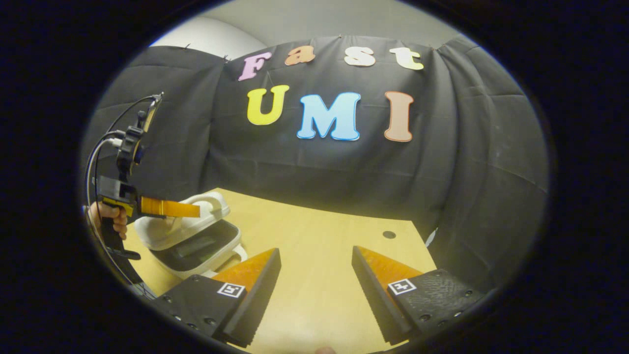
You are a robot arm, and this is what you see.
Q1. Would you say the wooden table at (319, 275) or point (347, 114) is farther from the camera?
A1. point (347, 114)

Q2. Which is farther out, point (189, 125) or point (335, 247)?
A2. point (189, 125)

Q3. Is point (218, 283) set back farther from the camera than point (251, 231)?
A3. No

